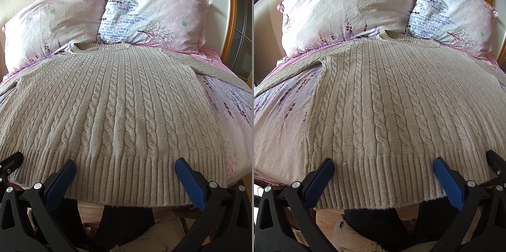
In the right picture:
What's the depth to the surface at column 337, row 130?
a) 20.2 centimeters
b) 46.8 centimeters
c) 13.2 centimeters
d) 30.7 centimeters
c
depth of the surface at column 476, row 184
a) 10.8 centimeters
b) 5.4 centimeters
b
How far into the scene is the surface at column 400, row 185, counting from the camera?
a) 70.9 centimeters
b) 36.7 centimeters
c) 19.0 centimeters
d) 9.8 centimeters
d
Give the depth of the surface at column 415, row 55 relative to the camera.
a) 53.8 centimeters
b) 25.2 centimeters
b
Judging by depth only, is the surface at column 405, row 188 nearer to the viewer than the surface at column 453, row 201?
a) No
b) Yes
a
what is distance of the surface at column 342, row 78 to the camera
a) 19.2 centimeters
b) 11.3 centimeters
a
